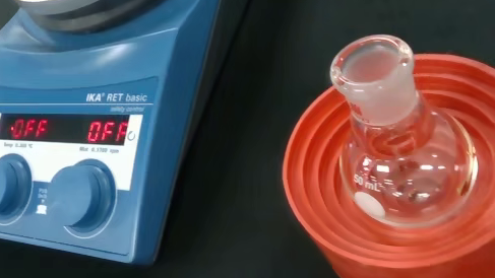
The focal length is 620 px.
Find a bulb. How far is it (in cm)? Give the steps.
Location: (408, 160)
Opposite edges: (340, 171), (434, 107)
Apparent size = sqrt((434 - 340)^2 + (171 - 107)^2) = 114 px
True size ≈ 4.2 cm
Depth = focal length * true size / apparent size = 620 * 4.2 / 114 = 22.8 cm
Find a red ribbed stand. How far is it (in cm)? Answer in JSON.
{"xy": [428, 272], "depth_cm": 21.3}
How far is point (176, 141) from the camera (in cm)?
32.2
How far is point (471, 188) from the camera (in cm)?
23.0
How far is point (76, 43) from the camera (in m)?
0.374
